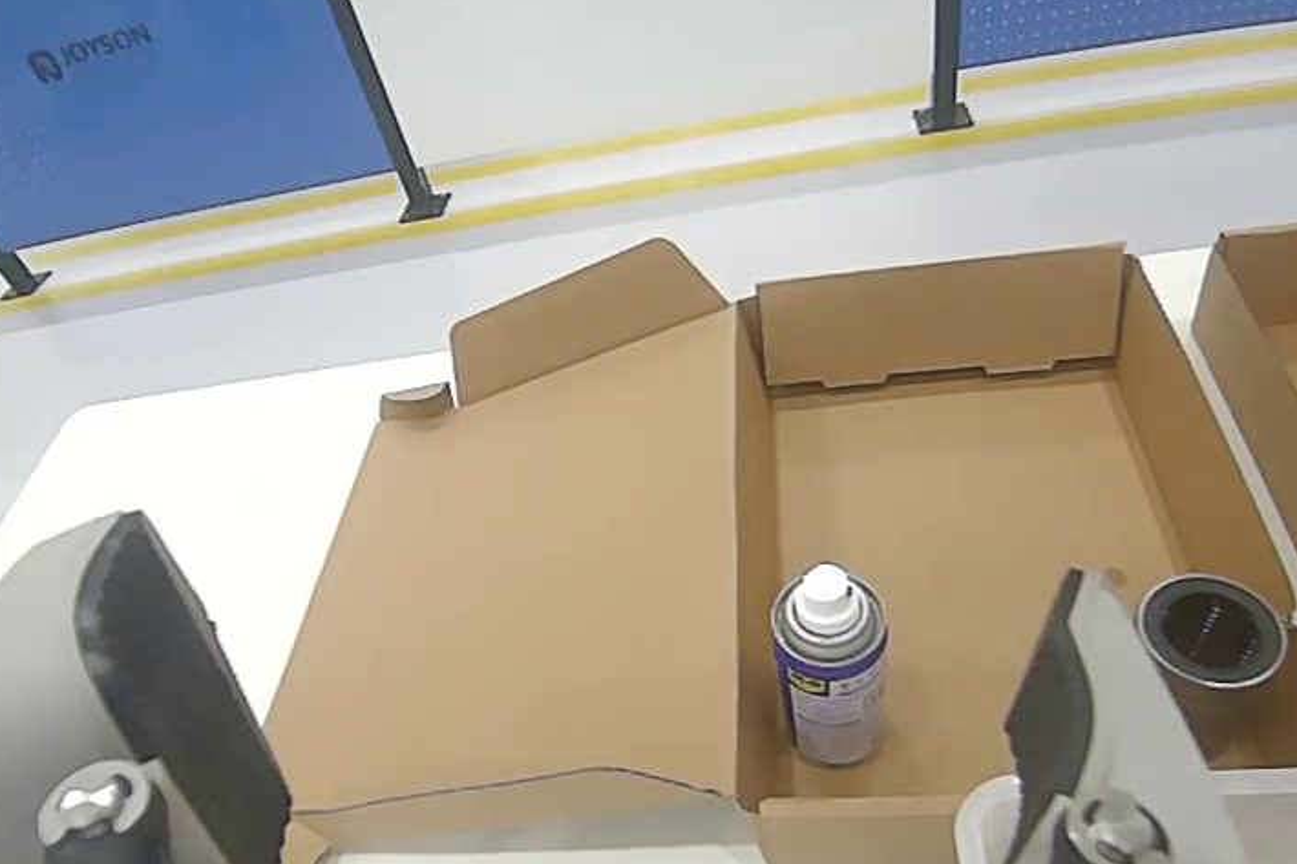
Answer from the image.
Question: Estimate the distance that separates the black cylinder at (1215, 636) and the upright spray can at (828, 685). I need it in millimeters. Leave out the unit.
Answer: 151

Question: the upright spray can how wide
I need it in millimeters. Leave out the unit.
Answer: 44

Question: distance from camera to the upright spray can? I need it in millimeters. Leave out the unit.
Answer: 333

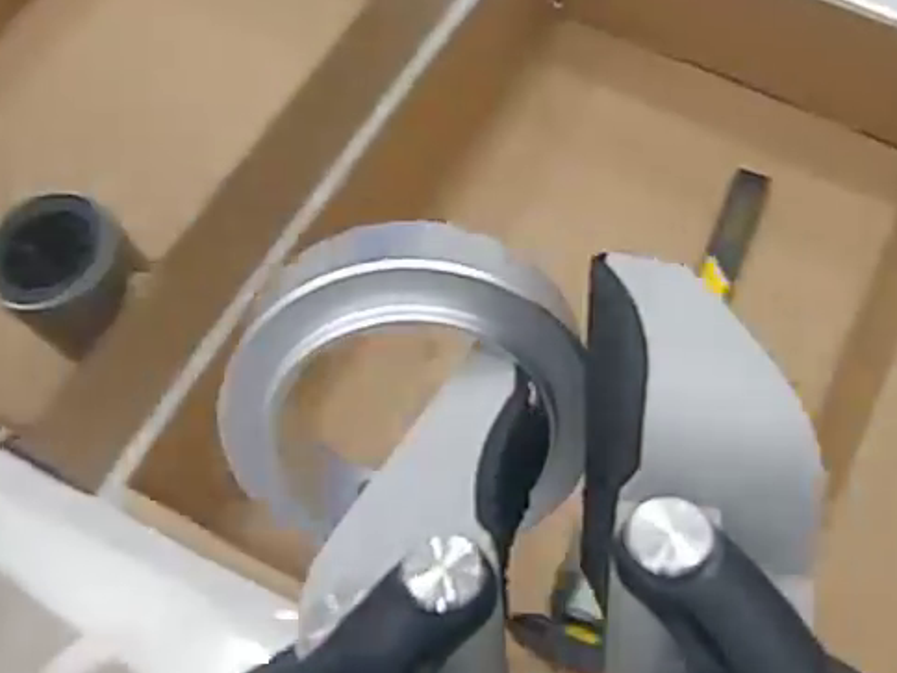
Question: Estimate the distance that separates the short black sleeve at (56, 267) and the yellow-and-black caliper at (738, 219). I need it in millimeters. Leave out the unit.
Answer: 284

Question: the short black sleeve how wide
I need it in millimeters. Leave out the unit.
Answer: 56

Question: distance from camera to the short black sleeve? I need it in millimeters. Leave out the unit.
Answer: 335

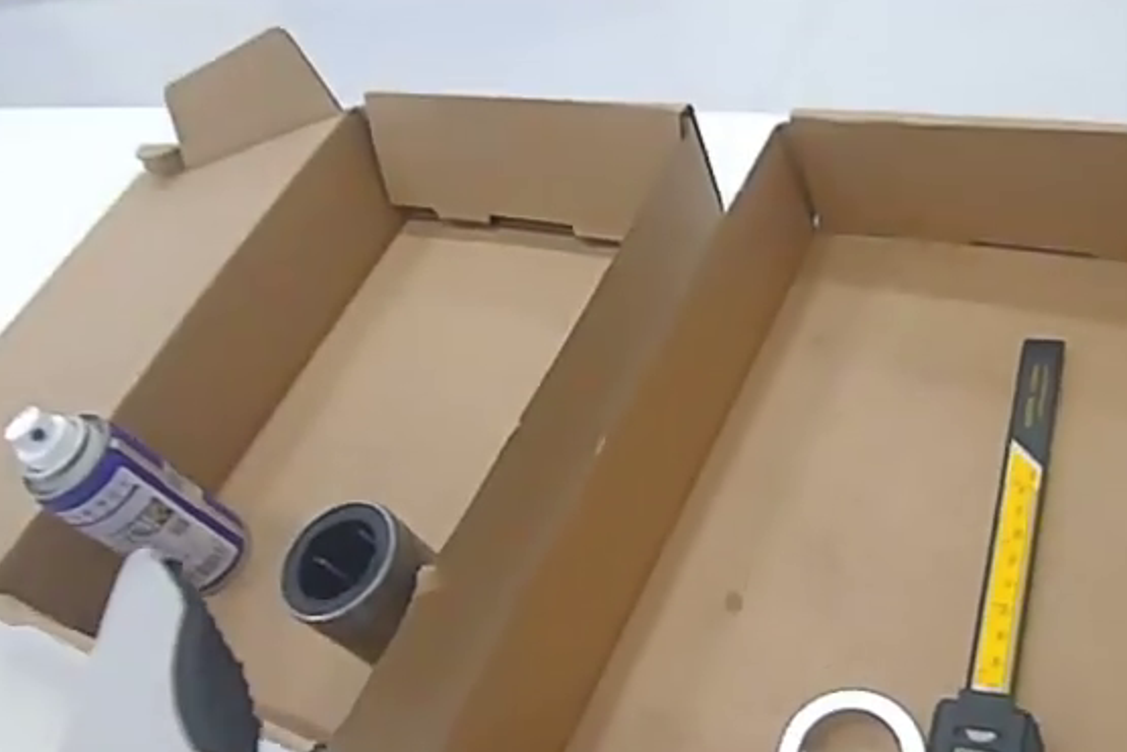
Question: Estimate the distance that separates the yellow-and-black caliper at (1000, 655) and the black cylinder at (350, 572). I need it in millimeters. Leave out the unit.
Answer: 246

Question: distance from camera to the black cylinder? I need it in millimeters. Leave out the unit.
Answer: 381

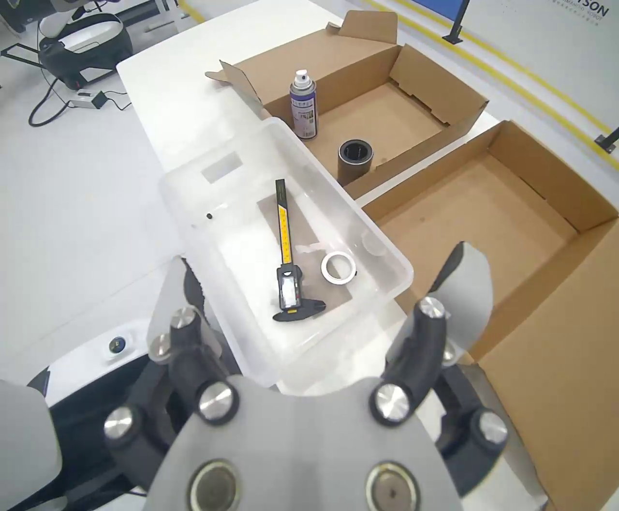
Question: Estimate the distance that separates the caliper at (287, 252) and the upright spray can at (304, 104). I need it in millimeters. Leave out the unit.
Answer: 242

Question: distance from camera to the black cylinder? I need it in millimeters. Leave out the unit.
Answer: 360

